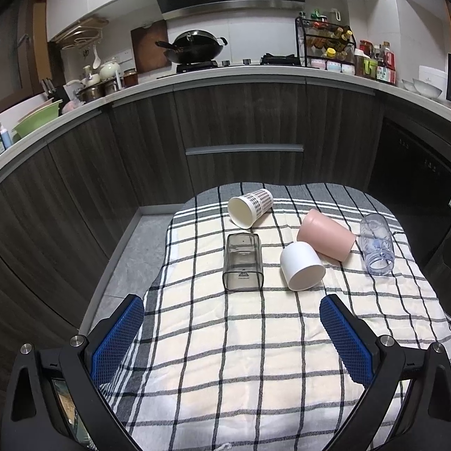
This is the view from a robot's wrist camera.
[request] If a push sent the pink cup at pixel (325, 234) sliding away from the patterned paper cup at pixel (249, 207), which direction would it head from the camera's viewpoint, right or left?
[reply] right
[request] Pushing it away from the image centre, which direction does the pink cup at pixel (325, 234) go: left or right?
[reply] right
